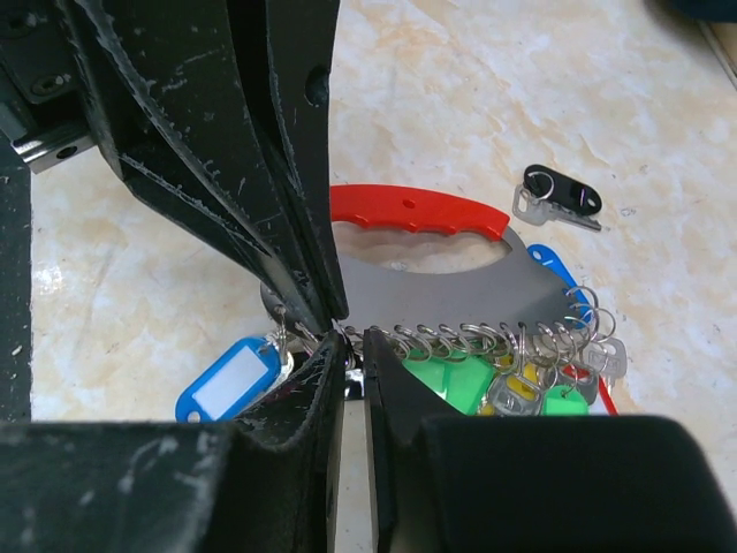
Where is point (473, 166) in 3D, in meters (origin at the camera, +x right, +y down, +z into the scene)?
(0.060, -0.065, 0.257)

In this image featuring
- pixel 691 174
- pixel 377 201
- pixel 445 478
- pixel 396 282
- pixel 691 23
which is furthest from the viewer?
pixel 691 23

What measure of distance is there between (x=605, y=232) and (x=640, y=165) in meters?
0.062

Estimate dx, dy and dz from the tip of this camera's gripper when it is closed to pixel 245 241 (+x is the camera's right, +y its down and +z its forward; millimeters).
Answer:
(-33, -32, -14)

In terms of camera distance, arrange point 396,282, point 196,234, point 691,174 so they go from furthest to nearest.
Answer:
point 691,174, point 396,282, point 196,234

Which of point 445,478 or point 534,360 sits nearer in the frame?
point 445,478

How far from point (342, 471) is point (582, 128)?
9.71 inches

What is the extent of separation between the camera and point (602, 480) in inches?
1.24

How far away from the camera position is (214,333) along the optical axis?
7.83 inches

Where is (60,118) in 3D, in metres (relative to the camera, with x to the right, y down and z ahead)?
(-0.082, -0.043, 0.119)

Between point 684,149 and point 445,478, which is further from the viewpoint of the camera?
point 684,149

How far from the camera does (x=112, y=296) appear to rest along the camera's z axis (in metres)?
0.198

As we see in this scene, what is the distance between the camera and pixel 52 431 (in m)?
0.033

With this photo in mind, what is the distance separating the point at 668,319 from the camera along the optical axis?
0.240 m

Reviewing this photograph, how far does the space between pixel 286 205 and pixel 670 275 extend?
0.769 ft

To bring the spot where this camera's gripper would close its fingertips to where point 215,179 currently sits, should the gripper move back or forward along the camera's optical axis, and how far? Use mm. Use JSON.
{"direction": "back", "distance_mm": 53}

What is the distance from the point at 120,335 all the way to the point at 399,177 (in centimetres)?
15.6

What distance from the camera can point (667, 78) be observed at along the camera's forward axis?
1.030ft

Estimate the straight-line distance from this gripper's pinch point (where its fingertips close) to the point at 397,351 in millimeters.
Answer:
43

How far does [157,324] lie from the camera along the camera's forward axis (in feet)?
0.644

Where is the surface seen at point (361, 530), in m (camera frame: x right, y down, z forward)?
(-0.003, 0.100, 0.179)

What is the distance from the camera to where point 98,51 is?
79 millimetres

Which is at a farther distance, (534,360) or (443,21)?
(443,21)

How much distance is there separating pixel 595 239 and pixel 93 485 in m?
0.268

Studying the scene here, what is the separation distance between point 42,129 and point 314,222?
0.249ft

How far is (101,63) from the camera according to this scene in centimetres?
8.3

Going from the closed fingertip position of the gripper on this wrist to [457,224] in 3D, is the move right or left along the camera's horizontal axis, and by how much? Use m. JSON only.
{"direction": "right", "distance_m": 0.049}
